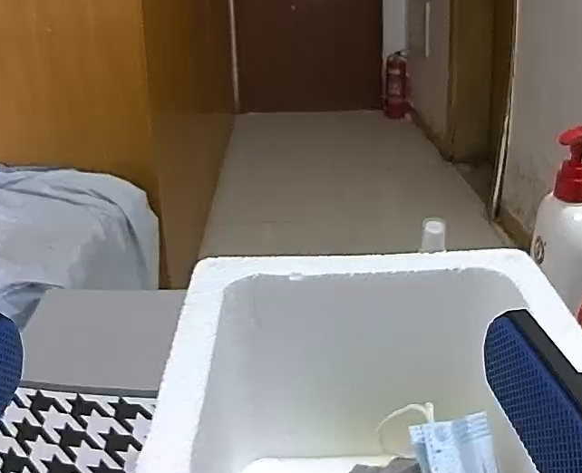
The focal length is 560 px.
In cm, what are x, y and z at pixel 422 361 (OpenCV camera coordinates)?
(7.3, 7.1, 30.1)

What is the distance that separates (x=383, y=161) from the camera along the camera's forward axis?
9.723ft

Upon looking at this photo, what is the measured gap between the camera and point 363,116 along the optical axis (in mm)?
3711

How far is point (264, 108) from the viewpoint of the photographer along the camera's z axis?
385.8 centimetres

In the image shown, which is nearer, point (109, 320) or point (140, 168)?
point (109, 320)

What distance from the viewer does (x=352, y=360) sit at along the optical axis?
0.30 metres

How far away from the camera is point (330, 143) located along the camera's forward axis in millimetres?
3255

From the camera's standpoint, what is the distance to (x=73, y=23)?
1.22 m

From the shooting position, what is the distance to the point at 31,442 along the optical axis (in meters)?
0.37

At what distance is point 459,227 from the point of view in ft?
7.40

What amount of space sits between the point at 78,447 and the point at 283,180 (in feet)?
7.99

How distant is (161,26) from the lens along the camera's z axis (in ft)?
4.80

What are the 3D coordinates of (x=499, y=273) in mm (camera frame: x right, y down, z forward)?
(106, 21, 273)

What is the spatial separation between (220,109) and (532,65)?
1.62 metres

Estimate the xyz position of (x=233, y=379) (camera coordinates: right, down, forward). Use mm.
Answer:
(-28, 72, 273)

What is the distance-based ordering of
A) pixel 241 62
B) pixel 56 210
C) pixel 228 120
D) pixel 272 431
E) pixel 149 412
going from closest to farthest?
pixel 272 431, pixel 149 412, pixel 56 210, pixel 228 120, pixel 241 62

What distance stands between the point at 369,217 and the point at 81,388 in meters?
2.03

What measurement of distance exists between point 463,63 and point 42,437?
2742 mm

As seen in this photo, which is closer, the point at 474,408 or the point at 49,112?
the point at 474,408

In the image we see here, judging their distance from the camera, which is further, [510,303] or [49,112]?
[49,112]

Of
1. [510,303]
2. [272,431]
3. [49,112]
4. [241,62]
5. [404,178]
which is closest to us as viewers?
[510,303]

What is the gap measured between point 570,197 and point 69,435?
404 millimetres

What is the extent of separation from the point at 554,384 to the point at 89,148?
56.34 inches
